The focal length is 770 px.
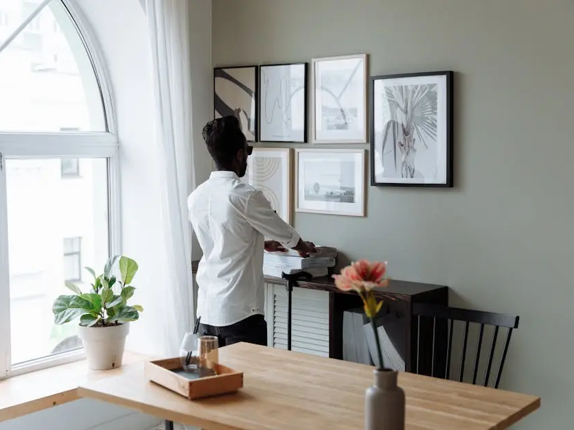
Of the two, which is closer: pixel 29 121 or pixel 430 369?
pixel 430 369

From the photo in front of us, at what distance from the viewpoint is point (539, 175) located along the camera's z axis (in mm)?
3313

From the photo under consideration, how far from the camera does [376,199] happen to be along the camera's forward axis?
382 cm

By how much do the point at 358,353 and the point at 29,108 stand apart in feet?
6.83

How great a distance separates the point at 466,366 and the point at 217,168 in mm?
1482

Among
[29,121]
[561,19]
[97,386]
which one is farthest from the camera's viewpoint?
[29,121]

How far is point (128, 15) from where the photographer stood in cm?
414

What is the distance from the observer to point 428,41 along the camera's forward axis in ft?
11.8

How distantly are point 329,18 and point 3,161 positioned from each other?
1.78 metres

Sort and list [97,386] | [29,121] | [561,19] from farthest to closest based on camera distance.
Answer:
[29,121] > [561,19] > [97,386]

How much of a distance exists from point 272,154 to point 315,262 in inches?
28.2

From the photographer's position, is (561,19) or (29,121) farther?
(29,121)

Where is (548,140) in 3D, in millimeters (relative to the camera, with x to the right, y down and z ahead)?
(1108, -314, 3286)

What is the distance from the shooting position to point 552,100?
10.7 feet

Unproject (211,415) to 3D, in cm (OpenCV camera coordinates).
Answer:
(-21, 55, 212)

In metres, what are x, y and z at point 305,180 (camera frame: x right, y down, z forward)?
(0.10, -0.18, 4.08)

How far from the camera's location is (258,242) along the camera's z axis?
332cm

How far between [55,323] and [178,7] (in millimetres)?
1735

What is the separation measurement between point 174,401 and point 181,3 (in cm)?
246

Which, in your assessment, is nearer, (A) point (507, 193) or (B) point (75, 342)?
(A) point (507, 193)

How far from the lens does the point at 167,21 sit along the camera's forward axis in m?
4.01

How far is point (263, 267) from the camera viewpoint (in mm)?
3724

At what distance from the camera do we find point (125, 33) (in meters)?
4.20
